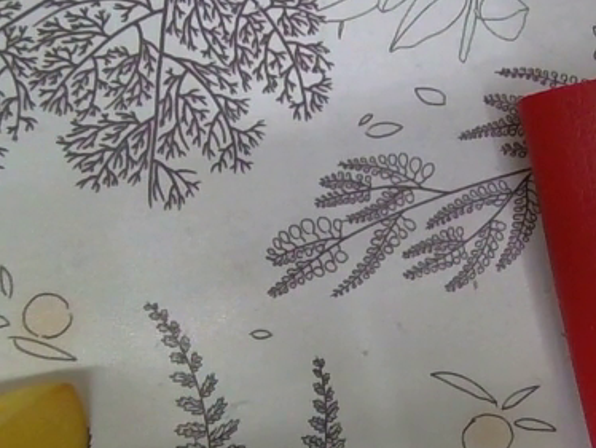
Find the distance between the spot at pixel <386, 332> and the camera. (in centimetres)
10.3 centimetres
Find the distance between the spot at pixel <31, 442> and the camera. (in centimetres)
8.9 centimetres
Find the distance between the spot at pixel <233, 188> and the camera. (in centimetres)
10.5 centimetres
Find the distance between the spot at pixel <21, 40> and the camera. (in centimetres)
10.8 centimetres
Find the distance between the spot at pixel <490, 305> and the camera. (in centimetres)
10.3 centimetres
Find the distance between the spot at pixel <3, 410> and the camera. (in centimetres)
8.9 centimetres
